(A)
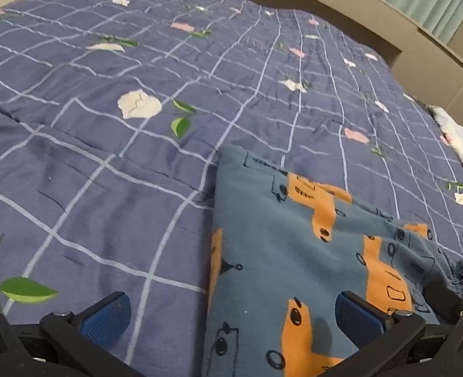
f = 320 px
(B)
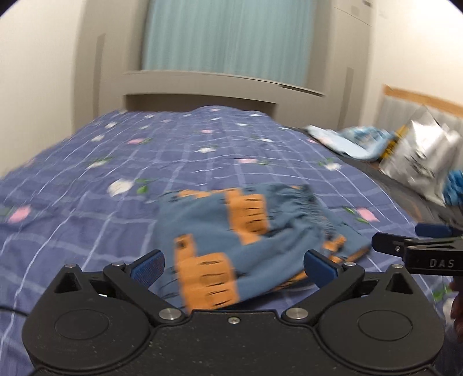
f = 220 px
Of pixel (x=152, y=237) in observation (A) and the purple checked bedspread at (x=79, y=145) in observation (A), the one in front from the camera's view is pixel (x=152, y=237) in observation (A).
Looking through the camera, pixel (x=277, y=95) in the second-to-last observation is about 443 mm away.
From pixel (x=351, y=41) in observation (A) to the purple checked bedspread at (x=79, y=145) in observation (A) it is 1172 mm.
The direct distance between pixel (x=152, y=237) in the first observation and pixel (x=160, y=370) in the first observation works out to 82 mm.
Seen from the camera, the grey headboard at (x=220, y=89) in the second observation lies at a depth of 1682 mm.
